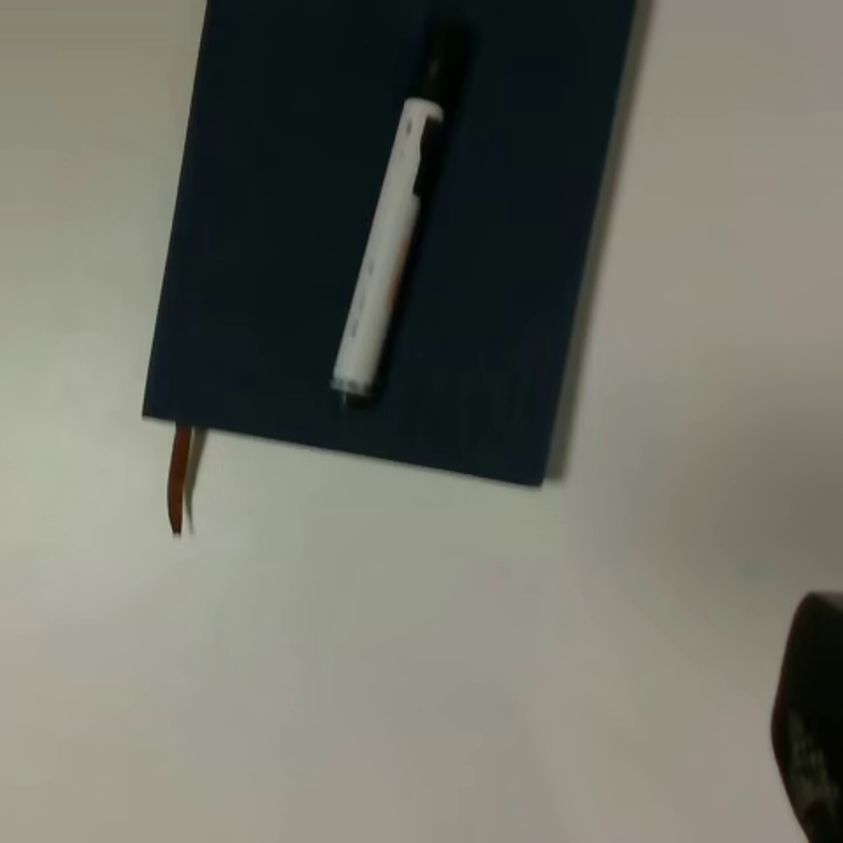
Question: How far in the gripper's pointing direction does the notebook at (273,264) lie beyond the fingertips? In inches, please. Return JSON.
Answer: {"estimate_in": 11.1}

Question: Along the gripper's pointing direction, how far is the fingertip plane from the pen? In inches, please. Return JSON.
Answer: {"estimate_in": 10.3}

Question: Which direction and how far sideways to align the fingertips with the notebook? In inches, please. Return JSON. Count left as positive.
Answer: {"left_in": 0.3}

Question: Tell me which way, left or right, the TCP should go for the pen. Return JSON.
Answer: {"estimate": "right"}

